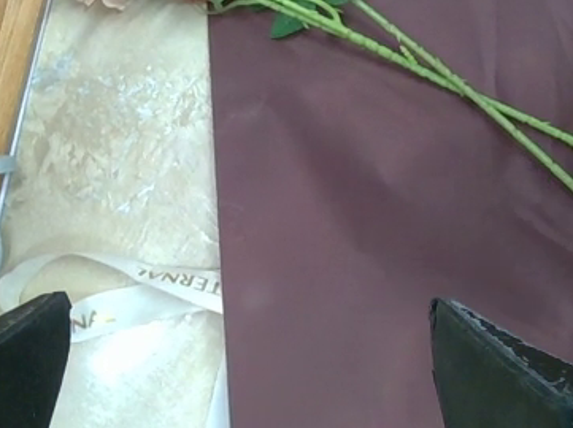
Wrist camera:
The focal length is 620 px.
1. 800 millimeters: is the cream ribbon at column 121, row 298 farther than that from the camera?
No
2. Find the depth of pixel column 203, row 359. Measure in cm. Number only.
36.4
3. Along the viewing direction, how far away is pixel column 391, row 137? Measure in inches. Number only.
14.8
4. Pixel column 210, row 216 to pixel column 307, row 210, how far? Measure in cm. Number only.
5.8
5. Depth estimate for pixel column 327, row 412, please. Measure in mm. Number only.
355
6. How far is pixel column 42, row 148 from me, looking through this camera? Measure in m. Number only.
0.373
